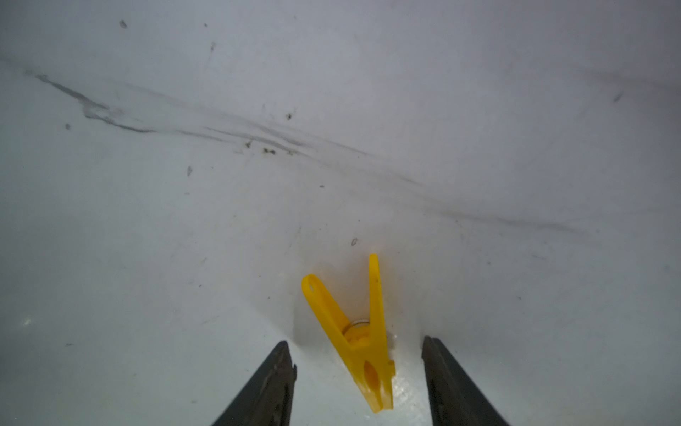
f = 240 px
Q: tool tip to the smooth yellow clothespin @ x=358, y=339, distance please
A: 0.006 m
